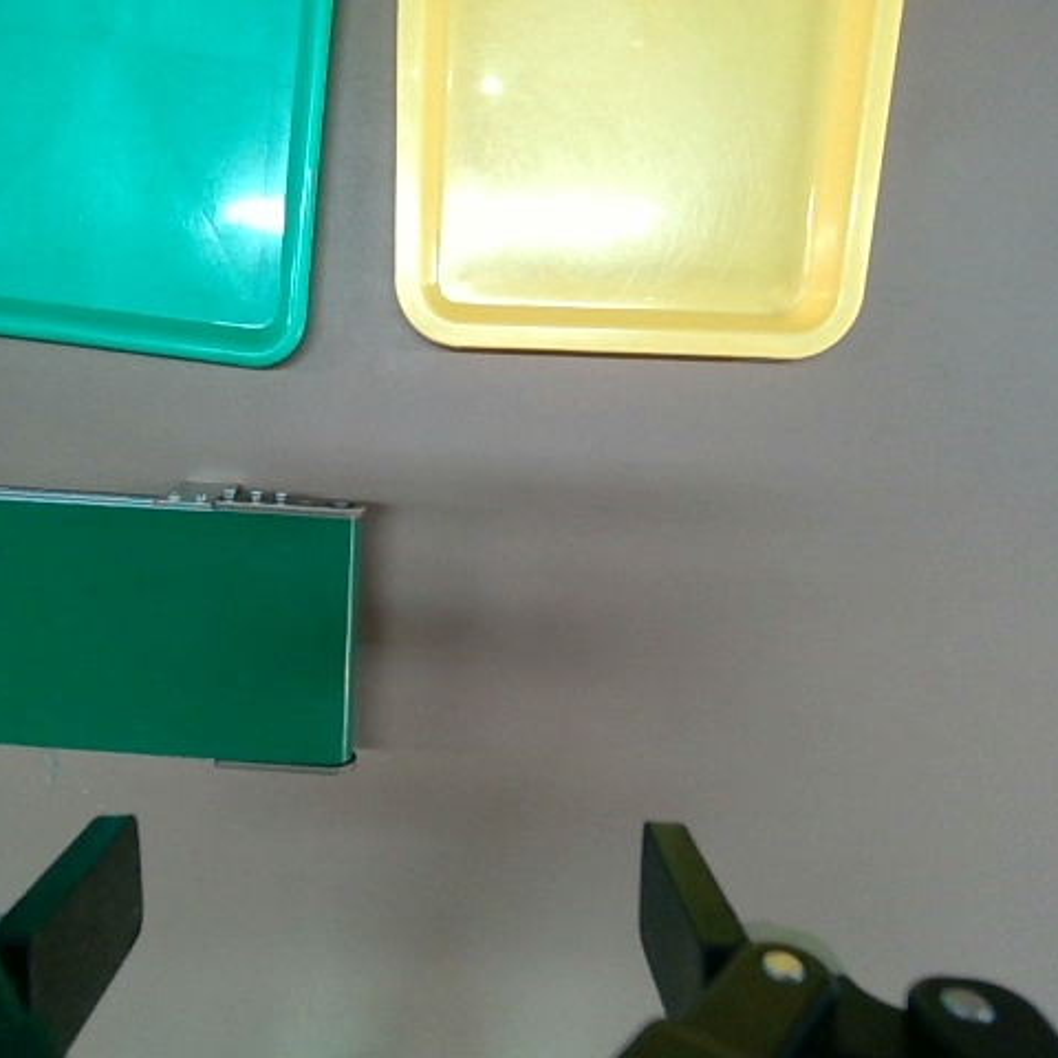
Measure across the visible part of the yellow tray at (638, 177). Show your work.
Real span ≈ 26.6 cm
Opposite edges: (397, 179), (878, 179)
Apparent span = 878 - 397 = 481 px
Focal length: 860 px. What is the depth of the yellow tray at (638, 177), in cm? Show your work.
Distance = focal length · real span / apparent span = 860 · 26.6 / 481 = 47.6 cm
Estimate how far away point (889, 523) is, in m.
0.532
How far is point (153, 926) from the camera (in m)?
0.608
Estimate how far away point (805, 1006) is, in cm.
9.7
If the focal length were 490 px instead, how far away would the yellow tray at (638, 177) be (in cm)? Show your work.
Distance = focal length · real span / apparent span = 490 · 26.6 / 481 = 27.1 cm
